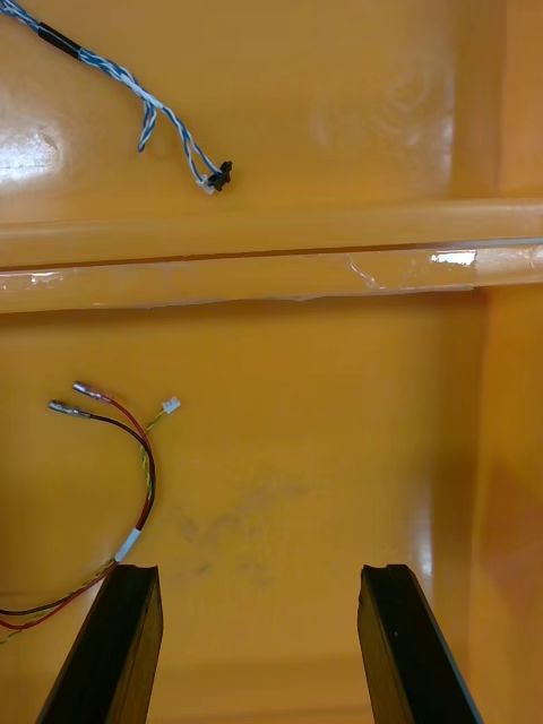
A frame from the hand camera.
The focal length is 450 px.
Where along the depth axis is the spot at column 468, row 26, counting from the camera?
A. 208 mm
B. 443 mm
A

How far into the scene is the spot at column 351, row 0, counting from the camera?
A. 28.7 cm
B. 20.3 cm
B

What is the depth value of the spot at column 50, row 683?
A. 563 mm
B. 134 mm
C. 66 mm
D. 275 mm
D

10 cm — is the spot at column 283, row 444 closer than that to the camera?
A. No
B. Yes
A

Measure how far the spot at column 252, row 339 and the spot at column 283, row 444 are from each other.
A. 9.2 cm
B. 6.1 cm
B

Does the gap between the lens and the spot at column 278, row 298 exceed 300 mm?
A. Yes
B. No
B

